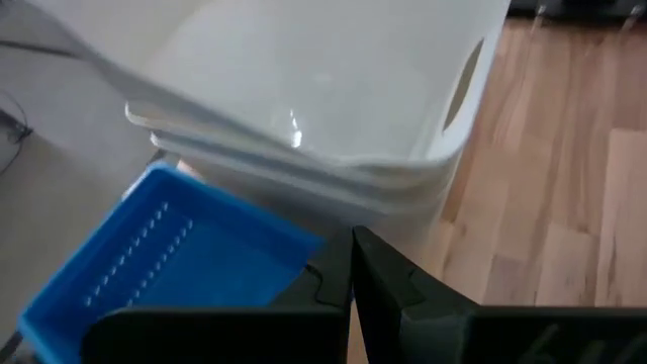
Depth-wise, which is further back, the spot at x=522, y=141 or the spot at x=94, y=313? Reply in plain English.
The spot at x=522, y=141 sits farther back.

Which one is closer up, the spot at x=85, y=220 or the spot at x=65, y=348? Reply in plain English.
That's the spot at x=65, y=348.

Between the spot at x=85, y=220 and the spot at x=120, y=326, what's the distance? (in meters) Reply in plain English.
They're about 2.119 m apart.

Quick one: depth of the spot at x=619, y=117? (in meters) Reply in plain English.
Estimated at 0.387 m.

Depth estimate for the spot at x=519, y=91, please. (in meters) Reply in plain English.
About 0.443 m from the camera.

